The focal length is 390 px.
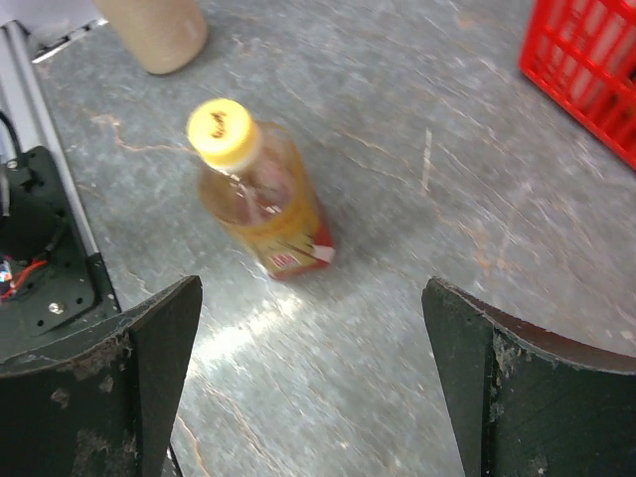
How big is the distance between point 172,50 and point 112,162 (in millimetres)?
134

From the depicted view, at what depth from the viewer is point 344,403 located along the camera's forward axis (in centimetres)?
30.5

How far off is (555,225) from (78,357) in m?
0.353

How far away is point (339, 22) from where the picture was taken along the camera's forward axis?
0.425m

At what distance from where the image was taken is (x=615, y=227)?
318 mm

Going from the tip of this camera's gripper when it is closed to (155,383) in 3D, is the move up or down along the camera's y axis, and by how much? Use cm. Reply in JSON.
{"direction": "down", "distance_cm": 2.2}

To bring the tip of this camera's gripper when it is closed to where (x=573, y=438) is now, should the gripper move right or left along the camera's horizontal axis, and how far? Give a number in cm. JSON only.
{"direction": "right", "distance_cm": 4.6}

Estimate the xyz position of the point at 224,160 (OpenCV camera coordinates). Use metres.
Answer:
(-0.043, -0.037, 0.181)

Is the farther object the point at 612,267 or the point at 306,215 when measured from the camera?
the point at 612,267

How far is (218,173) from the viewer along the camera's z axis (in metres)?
0.195

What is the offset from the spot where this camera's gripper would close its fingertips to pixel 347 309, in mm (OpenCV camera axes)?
(28, 41, 178)

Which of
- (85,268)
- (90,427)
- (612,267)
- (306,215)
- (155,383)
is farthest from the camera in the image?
(85,268)

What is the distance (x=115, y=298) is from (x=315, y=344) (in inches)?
7.57

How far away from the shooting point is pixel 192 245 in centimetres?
36.5

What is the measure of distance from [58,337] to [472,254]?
1.229 ft

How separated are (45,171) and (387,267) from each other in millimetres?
364

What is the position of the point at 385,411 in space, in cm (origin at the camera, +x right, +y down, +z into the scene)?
(5.3, 13.3, 29.9)

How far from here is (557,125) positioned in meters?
0.353

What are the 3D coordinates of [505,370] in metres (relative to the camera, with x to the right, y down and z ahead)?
(0.042, 0.029, 0.087)

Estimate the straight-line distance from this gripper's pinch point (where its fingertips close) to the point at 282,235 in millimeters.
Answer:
88

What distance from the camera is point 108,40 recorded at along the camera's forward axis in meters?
0.465

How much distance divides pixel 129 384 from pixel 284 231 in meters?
0.147

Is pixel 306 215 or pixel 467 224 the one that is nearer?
pixel 306 215

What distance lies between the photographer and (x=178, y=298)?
0.125 meters

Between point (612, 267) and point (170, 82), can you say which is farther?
point (170, 82)

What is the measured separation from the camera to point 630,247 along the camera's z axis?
1.023 feet

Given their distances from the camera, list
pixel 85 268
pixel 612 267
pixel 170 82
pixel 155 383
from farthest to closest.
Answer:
pixel 170 82
pixel 85 268
pixel 612 267
pixel 155 383
